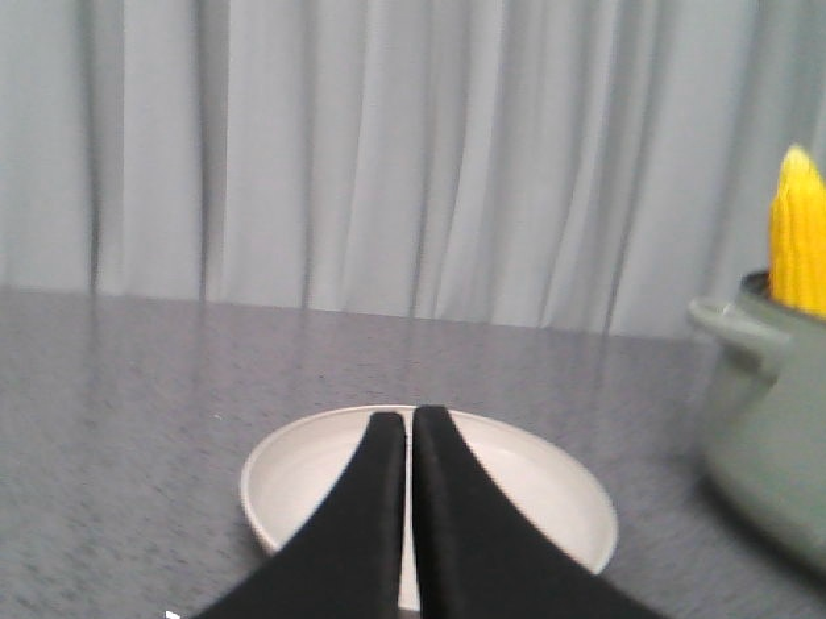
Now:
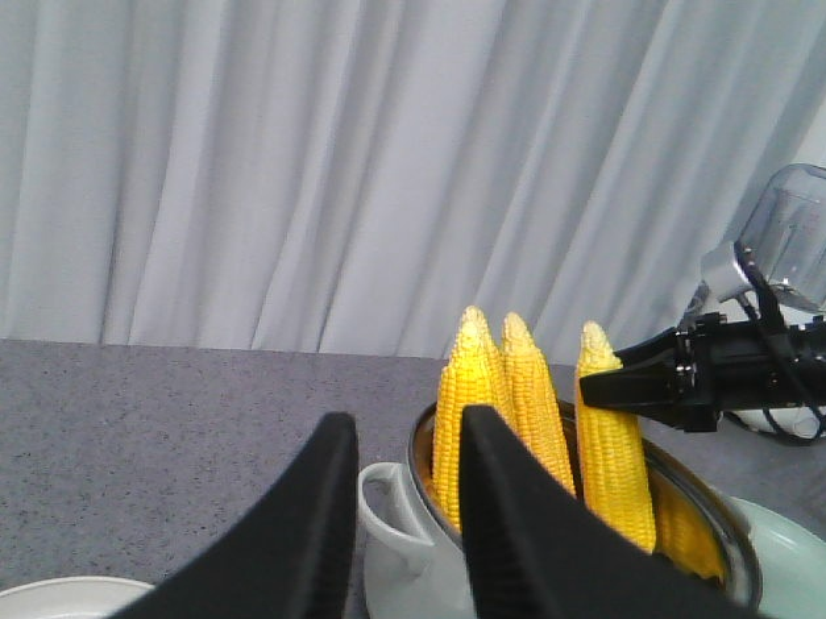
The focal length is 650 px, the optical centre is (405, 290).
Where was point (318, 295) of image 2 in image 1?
[602, 272]
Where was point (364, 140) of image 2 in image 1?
[637, 111]
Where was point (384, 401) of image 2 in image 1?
[687, 365]
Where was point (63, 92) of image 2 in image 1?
[386, 95]
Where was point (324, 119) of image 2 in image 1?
[598, 89]
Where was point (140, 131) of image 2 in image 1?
[441, 127]
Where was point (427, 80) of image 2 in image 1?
[696, 42]
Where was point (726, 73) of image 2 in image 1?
out of view
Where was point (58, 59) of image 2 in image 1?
[383, 68]
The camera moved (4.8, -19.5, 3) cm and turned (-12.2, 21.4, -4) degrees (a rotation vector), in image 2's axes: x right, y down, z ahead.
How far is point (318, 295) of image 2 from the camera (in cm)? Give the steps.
Same point in image 1: (602, 272)
Lens distortion: small
Without the rotation = (602, 272) rotated by (12.2, -21.4, 4) degrees = (360, 138)
Disparity in y = 138 − 295 = -157 px
Pixels from centre = 138 − 290 = -152 px
Depth = (focal length × move down − pixels from centre × move ahead) / disparity = (650 × (-19.5) − (-152) × 3) / (-157) = (-12675 − (-456)) / (-157) = -12219 / (-157) = 77.8 cm
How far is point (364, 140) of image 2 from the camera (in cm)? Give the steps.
Same point in image 1: (637, 111)
Lens distortion: small
Without the rotation = (637, 111) rotated by (12.2, -21.4, 4) degrees = (409, -24)
Disparity in y = -24 − 140 = -164 px
Pixels from centre = -24 − 290 = -314 px
Depth = (focal length × move down − pixels from centre × move ahead) / disparity = (650 × (-19.5) − (-314) × 3) / (-164) = (-12675 − (-942)) / (-164) = -11733 / (-164) = 71.5 cm
